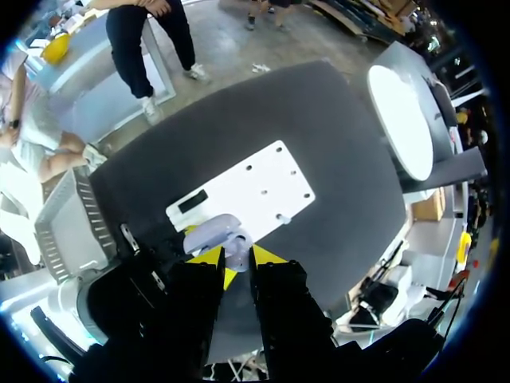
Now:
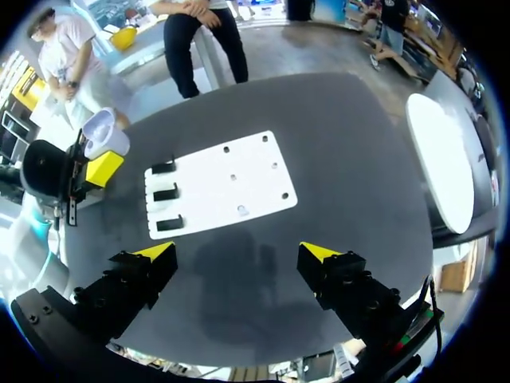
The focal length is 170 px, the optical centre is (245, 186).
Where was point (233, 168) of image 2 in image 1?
[260, 184]
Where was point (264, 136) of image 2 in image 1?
[279, 148]
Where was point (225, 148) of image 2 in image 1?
[248, 166]
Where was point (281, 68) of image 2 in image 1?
[224, 42]
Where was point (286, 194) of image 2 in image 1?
[308, 194]
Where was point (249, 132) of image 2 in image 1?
[261, 146]
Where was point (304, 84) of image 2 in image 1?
[291, 81]
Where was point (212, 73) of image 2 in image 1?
[161, 65]
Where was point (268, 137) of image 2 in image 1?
[281, 148]
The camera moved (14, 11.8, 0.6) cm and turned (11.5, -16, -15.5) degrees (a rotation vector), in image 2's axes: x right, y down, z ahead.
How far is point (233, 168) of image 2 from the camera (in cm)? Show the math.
In image 1: (260, 184)
Lens distortion: small
Corrected for the turn = (260, 184) rotated by (-11.5, 16, 15.5) degrees = (306, 231)
Disparity in x = 306 - 233 = 73 px
Pixels from centre = 306 - 245 = 61 px
Depth = (focal length · move right - pixels from centre · move ahead) / disparity = (170 · 14 - 61 · 0.6) / 73 = (2380 - 36.6) / 73 = 2343.4 / 73 = 32.1 cm
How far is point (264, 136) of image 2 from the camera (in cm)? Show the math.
In image 1: (279, 148)
Lens distortion: small
Corrected for the turn = (279, 148) rotated by (-11.5, 16, 15.5) degrees = (336, 198)
Disparity in x = 336 - 264 = 72 px
Pixels from centre = 336 - 245 = 91 px
Depth = (focal length · move right - pixels from centre · move ahead) / disparity = (170 · 14 - 91 · 0.6) / 72 = (2380 - 54.6) / 72 = 2325.4 / 72 = 32.3 cm
